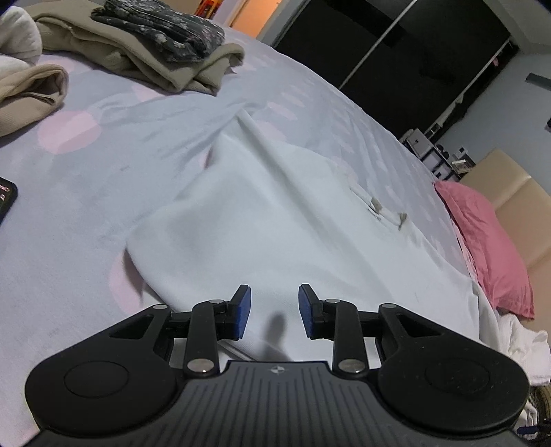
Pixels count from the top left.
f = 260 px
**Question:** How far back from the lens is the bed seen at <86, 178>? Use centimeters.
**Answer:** Approximately 15.9 cm.

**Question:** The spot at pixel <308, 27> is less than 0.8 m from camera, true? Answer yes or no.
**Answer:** No.

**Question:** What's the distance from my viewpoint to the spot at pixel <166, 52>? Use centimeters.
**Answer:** Approximately 25.7 cm.

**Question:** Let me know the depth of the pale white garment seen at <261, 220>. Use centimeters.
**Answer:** Approximately 22.5 cm.

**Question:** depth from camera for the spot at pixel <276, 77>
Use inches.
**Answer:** Approximately 26.0 in.

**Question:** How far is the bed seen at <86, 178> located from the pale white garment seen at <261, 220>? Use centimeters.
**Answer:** Approximately 15.5 cm.

